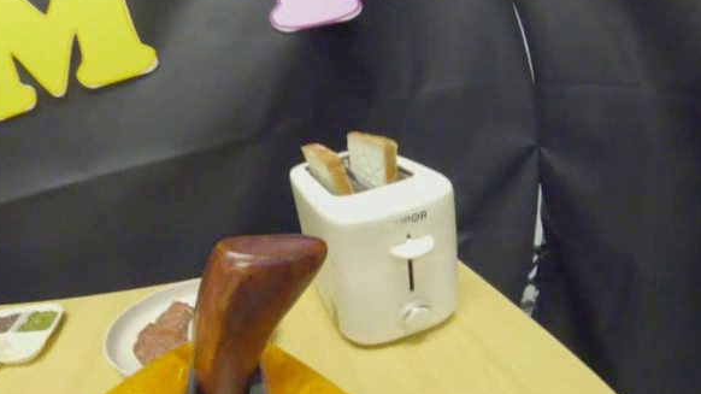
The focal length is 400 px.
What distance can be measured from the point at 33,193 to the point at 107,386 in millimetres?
467

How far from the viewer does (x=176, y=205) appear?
633 millimetres

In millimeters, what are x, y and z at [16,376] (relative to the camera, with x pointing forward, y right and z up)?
(300, -390, -272)

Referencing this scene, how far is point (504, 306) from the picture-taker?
40.6 cm

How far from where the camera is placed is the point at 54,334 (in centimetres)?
39.7

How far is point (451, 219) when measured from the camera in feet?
1.15

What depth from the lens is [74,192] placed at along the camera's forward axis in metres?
0.56

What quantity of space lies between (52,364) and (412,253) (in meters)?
0.45

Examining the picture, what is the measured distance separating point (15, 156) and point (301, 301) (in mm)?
590

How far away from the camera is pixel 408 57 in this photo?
2.314 ft

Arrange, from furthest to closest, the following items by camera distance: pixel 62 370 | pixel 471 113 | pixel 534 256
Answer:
pixel 534 256 > pixel 471 113 > pixel 62 370

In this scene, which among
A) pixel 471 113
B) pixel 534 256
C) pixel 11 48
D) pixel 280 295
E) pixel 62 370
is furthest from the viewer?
pixel 534 256

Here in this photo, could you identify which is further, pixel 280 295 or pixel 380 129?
pixel 380 129

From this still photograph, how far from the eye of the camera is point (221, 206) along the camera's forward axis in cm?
66.1

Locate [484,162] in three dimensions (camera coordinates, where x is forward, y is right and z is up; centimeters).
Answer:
(81.2, 30.0, 8.2)

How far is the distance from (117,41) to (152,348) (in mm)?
567

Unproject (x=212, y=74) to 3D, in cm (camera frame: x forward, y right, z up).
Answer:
(59.9, -22.3, 24.0)

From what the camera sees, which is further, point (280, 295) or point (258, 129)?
point (258, 129)

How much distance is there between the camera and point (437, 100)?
0.74 metres

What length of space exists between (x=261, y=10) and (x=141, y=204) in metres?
0.45

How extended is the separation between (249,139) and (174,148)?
0.440 ft

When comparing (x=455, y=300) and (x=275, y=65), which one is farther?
(x=275, y=65)

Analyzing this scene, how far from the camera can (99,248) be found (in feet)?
1.97
